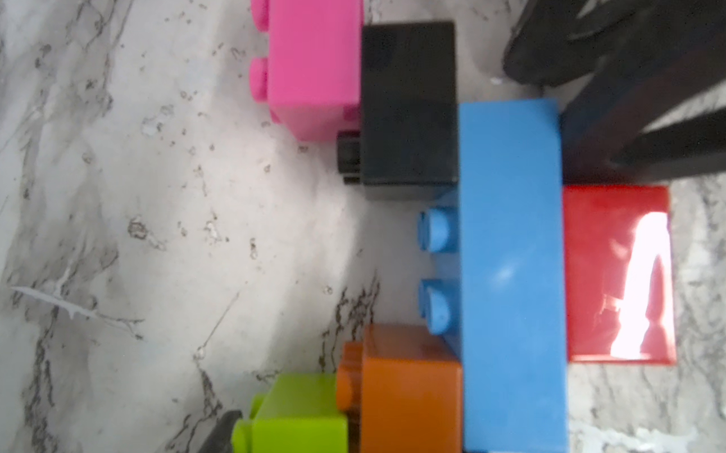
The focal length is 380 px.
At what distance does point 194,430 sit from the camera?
11.1cm

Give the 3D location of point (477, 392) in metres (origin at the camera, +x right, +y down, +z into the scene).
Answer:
(0.022, 0.030, 0.076)

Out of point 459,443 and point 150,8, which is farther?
point 150,8

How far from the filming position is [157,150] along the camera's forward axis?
0.115 metres

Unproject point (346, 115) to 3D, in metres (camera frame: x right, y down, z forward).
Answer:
(-0.004, -0.024, 0.088)

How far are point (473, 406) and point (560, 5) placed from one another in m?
0.082

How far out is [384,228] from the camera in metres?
0.110

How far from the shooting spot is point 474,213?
78 millimetres

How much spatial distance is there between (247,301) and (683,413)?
0.119 meters

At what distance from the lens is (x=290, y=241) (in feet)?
0.365

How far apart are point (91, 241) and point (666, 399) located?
169mm

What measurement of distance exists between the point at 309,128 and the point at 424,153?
33mm

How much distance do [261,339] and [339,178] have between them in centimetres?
5.0

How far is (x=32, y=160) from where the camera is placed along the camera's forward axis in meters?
0.117

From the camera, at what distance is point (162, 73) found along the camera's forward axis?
11.5 centimetres

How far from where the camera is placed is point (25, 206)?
11.6 cm

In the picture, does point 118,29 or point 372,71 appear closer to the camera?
point 372,71

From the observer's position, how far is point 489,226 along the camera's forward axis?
7.8cm

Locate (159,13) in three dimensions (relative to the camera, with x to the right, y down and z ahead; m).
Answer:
(-0.067, -0.065, 0.116)

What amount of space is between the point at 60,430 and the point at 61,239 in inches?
2.19
